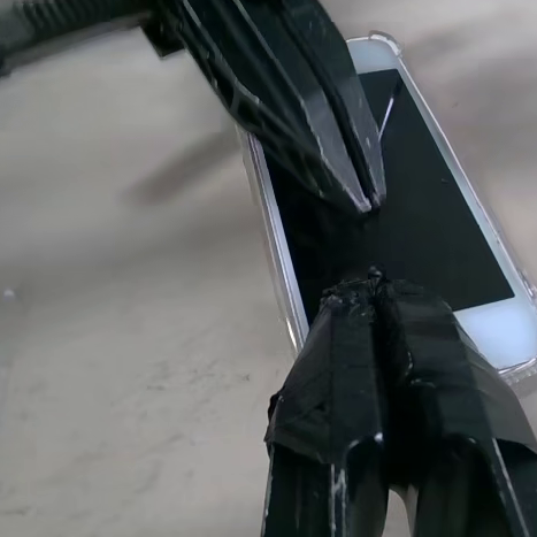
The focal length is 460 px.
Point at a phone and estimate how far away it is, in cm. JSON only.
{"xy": [431, 237], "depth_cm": 12.0}
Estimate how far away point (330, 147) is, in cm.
10.7
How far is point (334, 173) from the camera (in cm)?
10.7
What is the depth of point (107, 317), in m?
0.125
